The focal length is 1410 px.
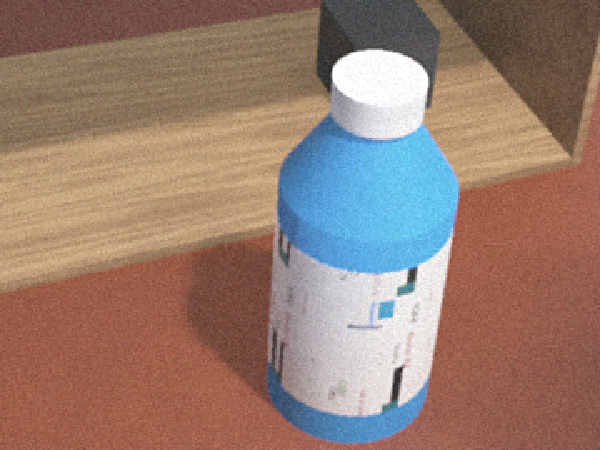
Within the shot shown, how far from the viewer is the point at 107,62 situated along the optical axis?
67.2 centimetres

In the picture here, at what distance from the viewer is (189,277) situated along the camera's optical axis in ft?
1.87

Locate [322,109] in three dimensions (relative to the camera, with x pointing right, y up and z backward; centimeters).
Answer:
(1.0, 5.4, -65.4)

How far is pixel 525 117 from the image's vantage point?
65.8cm

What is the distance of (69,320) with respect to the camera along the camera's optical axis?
54.9cm

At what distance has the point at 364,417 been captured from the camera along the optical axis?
500 mm

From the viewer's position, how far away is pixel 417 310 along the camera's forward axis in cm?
47.5

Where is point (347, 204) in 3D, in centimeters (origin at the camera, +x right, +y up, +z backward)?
(1.5, 0.7, -44.5)

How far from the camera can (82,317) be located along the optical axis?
1.807 feet

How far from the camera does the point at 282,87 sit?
665 millimetres

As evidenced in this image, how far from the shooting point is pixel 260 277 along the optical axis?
57.3 centimetres

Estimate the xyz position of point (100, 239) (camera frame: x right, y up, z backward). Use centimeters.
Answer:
(-8.0, -0.6, -57.8)
